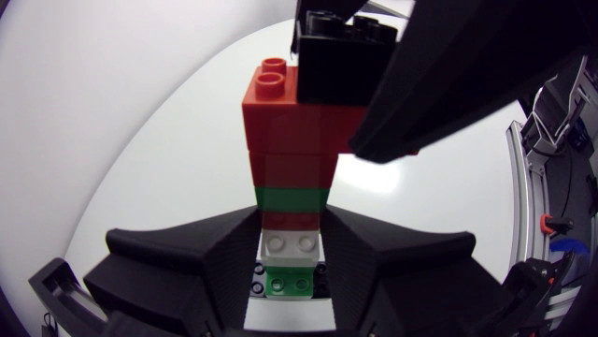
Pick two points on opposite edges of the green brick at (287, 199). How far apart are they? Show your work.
Physical size ≈ 3.1 cm
Endpoints: (256, 199), (326, 201)
Size in the image = √((326 - 256)² + (201 - 199)²) = 70 px
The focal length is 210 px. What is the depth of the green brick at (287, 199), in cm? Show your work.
Distance from the camera = focal length × physical size / size in the image = 210 × 3.1 / 70 = 9.3 cm
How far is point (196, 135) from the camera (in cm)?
42.1
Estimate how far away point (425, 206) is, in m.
0.24
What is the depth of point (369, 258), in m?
0.04
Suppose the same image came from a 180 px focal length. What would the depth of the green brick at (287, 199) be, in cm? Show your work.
Distance from the camera = focal length × physical size / size in the image = 180 × 3.1 / 70 = 8.0 cm
